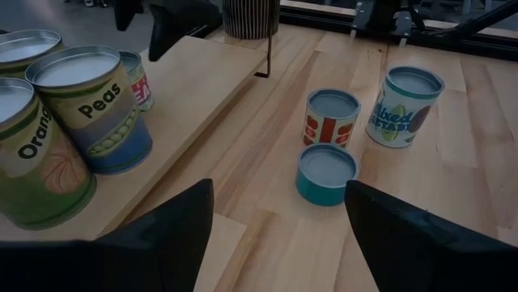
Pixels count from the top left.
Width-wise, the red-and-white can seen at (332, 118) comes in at 2.4 inches.
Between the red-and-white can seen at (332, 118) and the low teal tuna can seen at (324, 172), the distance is 2.5 inches.
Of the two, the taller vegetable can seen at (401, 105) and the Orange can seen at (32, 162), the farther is the taller vegetable can.
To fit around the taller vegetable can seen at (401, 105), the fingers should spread 2.5 inches.
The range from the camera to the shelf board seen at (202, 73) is 15.8 inches.
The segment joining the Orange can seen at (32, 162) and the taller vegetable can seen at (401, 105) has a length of 14.3 inches.
